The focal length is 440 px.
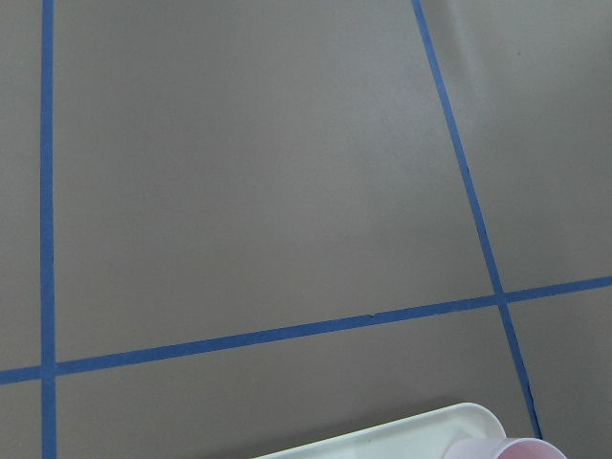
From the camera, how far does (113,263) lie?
0.373 meters

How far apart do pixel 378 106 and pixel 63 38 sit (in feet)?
1.041

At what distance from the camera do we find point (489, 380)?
1.332 feet

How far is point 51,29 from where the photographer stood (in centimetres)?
42.6

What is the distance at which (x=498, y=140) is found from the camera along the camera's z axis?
1.605ft

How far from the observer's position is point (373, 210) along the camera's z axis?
43.4 cm

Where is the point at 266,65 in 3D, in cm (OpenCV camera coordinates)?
(-4.2, -17.2, 46.0)

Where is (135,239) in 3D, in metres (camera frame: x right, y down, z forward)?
(-0.147, 0.006, 0.383)

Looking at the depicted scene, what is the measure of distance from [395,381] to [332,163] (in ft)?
0.693

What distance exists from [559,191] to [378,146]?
0.686 feet

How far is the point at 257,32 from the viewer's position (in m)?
0.470

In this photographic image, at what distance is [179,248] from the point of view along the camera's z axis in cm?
38.8

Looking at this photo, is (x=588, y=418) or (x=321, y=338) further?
(x=588, y=418)

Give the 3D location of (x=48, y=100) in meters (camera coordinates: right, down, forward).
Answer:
(-0.235, -0.120, 0.404)

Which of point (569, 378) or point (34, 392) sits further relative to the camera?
point (569, 378)

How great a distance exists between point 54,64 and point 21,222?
0.156m

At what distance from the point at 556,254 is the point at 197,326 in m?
0.364

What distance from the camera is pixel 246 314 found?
38.2 cm

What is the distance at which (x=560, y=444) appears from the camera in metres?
0.401

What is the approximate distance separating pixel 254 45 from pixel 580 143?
38.4 cm

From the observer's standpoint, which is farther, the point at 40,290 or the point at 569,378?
the point at 569,378

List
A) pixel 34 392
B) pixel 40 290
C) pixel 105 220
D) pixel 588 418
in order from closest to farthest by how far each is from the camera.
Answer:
pixel 34 392 → pixel 40 290 → pixel 105 220 → pixel 588 418

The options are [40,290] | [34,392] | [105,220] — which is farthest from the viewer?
[105,220]
